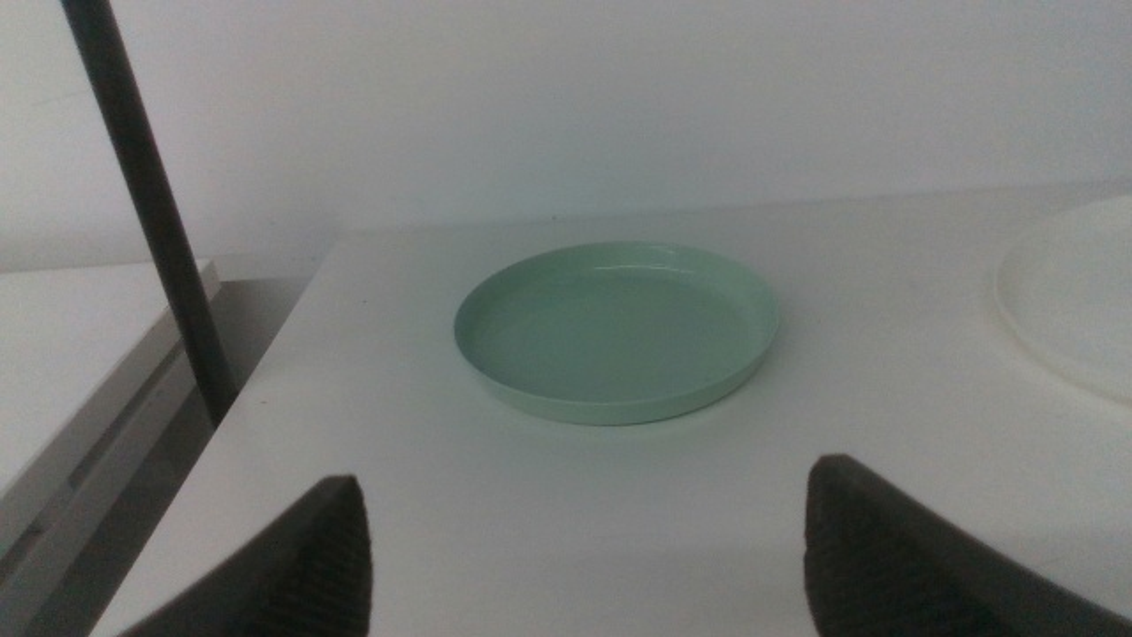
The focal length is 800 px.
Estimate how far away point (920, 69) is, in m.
0.587
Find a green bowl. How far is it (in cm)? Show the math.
Location: (616, 331)
Edges: (455, 333), (775, 333)
Size in pixels = 775 − 455 = 320 px
Physical size ≈ 18.5 cm
Distance from the camera = focal length × physical size / size in pixels = 800 × 18.5 / 320 = 46.2 cm
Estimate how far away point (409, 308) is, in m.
0.539
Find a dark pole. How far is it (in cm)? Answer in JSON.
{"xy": [152, 195], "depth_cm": 39.6}
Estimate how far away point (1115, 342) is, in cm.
43.5
